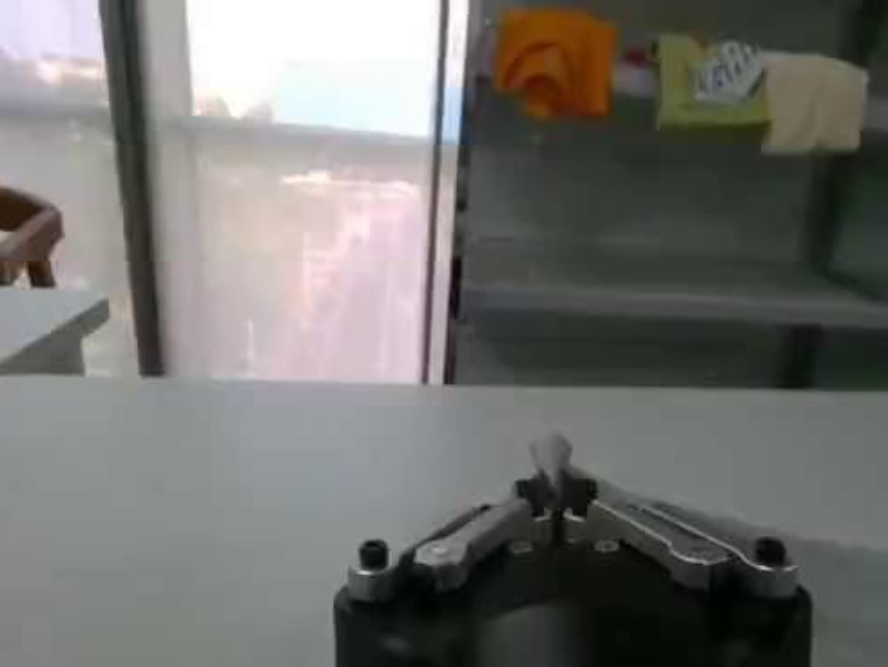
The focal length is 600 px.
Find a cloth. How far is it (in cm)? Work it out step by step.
Pixel: (553, 49)
Edges: (495, 63), (611, 63)
Size in the image = 611 − 495 = 116 px
Physical size ≈ 17.9 cm
Distance = focal length × physical size ÷ size in the image = 600 × 17.9 ÷ 116 = 92.6 cm
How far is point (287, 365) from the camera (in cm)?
158.9
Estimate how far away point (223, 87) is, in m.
1.367
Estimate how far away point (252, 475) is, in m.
0.321
